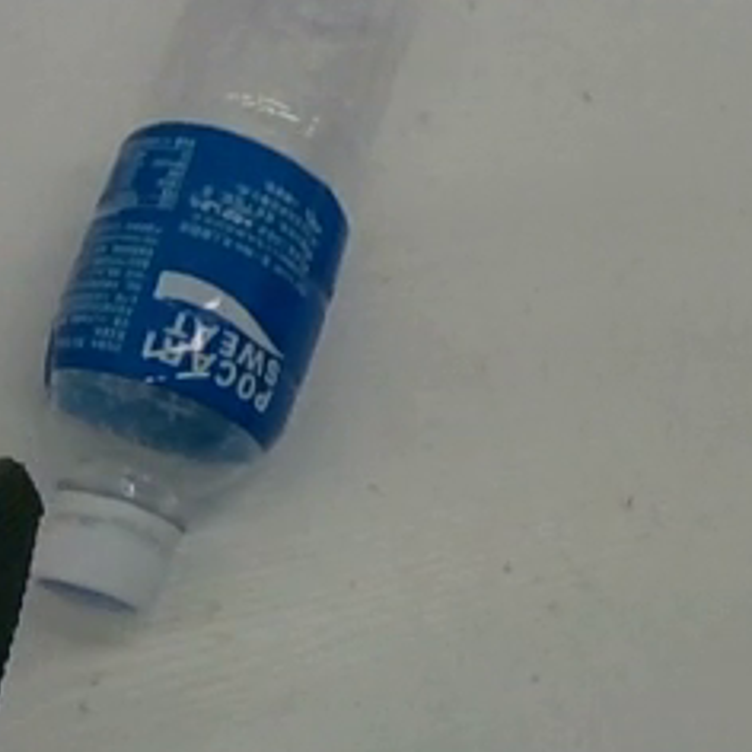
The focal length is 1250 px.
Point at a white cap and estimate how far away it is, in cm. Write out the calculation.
Location: (97, 543)
Endpoints: (91, 590), (119, 502)
Size in pixels = sqrt((119 - 91)^2 + (590 - 502)^2) = 92 px
Actual size: about 2.0 cm
Depth = focal length * actual size / size in pixels = 1250 * 2.0 / 92 = 27.2 cm
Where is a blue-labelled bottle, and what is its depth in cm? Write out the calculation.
Location: (208, 262)
Endpoints: (104, 193), (337, 271)
Size in pixels = sqrt((337 - 104)^2 + (271 - 193)^2) = 246 px
Actual size: about 6.0 cm
Depth = focal length * actual size / size in pixels = 1250 * 6.0 / 246 = 30.5 cm
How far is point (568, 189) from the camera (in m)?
0.40
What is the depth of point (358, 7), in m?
0.33
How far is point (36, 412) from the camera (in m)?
0.33
